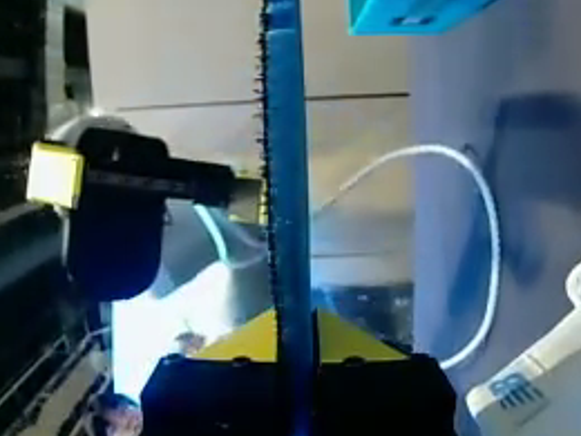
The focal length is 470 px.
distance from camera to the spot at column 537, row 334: 0.422 meters
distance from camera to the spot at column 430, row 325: 0.866 meters
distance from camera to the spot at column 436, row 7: 0.482 meters
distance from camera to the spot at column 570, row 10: 0.303 meters
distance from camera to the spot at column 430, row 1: 0.457 meters
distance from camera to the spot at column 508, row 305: 0.498 meters
